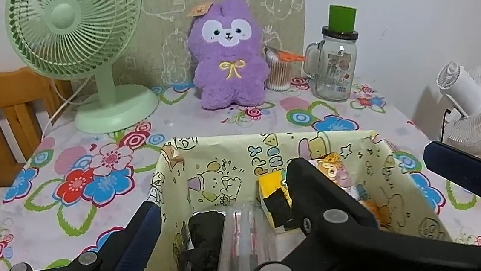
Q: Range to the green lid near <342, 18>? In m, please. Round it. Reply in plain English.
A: Relative to the camera, the green lid near <342, 18> sits at a depth of 0.42 meters.
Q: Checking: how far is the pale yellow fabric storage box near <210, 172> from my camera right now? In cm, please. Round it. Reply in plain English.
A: The distance from the camera to the pale yellow fabric storage box near <210, 172> is 22 centimeters.
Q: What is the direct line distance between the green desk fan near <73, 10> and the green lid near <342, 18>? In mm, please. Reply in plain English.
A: The real-world distance between the green desk fan near <73, 10> and the green lid near <342, 18> is approximately 432 millimeters.
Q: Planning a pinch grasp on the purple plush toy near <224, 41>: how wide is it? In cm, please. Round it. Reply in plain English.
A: The estimated width of the purple plush toy near <224, 41> is 12 centimeters.
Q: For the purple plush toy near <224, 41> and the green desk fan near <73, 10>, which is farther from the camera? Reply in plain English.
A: Depth comparison of the purple plush toy near <224, 41> and the green desk fan near <73, 10>: the farther is the purple plush toy.
